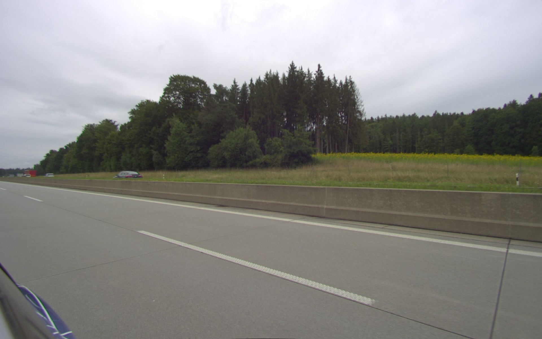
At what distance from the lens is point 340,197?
29.2 ft

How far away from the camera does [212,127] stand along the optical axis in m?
68.1

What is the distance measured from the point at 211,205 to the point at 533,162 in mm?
40860

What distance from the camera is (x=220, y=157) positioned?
64144 mm

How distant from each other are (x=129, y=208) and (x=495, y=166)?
4186 centimetres

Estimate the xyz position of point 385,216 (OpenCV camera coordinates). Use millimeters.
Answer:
(3324, 1312, 7867)

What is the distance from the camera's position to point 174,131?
7294cm

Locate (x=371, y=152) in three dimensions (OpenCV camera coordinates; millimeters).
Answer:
(18906, -2799, 51042)

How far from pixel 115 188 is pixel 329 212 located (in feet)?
60.6

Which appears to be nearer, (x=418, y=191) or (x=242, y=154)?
(x=418, y=191)

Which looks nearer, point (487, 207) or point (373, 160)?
point (487, 207)

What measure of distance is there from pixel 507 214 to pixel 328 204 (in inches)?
174

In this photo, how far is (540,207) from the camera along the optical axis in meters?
5.84

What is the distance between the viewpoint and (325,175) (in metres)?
35.2

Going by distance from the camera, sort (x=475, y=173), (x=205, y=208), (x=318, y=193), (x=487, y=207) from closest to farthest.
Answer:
(x=487, y=207), (x=318, y=193), (x=205, y=208), (x=475, y=173)

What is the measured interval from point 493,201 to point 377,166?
35.1 metres

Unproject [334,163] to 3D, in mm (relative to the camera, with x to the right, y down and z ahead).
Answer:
(11834, -923, 49489)

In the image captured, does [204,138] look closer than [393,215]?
No

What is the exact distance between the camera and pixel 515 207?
6079 mm

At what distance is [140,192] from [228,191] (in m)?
8.90

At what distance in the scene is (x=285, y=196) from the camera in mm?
10332

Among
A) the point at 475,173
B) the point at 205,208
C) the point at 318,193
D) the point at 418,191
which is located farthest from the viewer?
the point at 475,173

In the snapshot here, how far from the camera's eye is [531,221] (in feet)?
19.3
